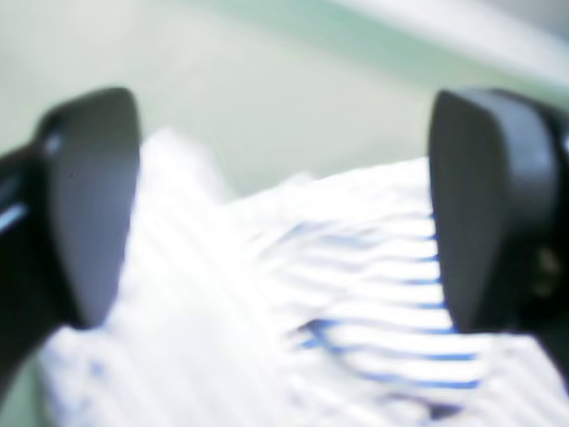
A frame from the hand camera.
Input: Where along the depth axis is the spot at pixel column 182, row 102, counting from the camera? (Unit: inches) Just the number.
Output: 16.2
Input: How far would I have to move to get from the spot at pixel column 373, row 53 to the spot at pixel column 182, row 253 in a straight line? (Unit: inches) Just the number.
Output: 9.8
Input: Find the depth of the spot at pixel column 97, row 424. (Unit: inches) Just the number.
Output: 13.3
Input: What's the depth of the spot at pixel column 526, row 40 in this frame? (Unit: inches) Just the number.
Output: 23.5
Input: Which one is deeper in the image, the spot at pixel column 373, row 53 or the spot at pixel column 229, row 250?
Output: spot at pixel column 373, row 53
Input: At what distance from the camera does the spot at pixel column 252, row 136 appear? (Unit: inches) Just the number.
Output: 16.8
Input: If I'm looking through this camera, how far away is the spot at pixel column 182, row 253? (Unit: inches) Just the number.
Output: 15.1
